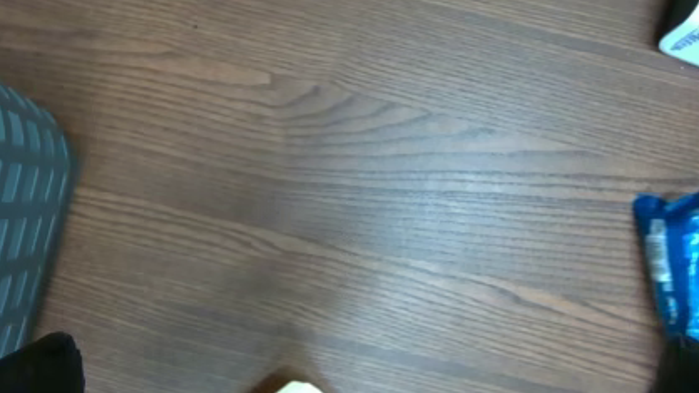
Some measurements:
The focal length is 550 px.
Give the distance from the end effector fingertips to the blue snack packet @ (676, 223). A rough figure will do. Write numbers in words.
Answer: Forty-one centimetres
